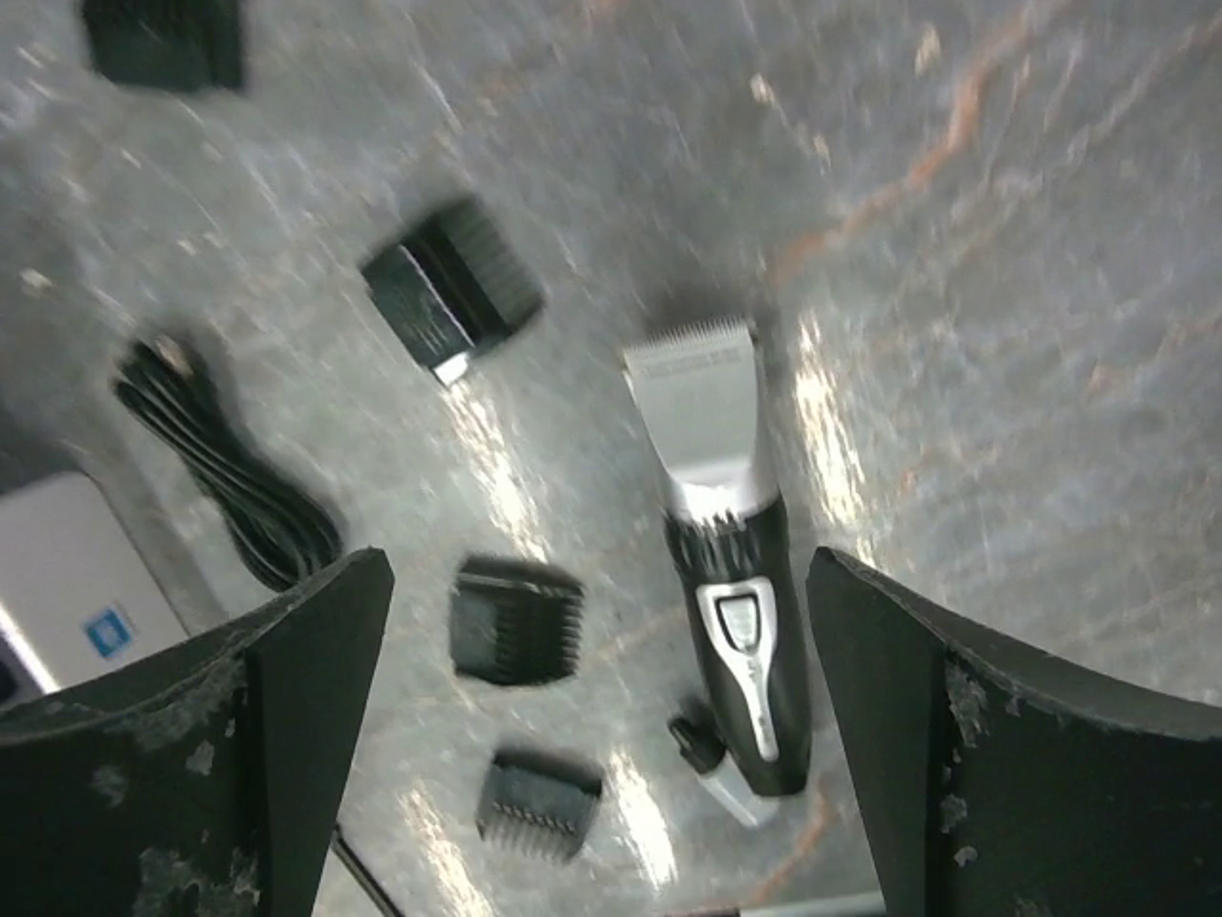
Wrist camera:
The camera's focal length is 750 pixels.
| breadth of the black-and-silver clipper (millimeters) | 36 |
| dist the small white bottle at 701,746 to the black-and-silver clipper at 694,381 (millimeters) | 151 |
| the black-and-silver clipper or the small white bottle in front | black-and-silver clipper |
